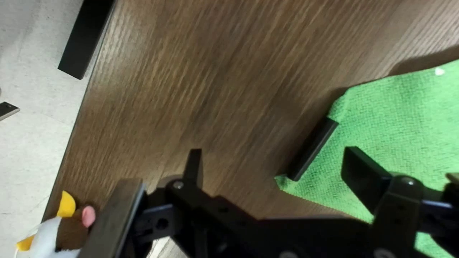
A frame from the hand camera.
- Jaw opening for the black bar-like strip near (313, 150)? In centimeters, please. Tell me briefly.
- The black bar-like strip near (313, 150) is approximately 1.3 centimeters in width.
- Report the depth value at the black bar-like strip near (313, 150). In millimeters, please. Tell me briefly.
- Looking through the camera, the black bar-like strip near (313, 150) is about 178 millimeters away.
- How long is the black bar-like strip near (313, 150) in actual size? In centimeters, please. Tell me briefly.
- End to end, the black bar-like strip near (313, 150) spans about 5.0 centimeters.
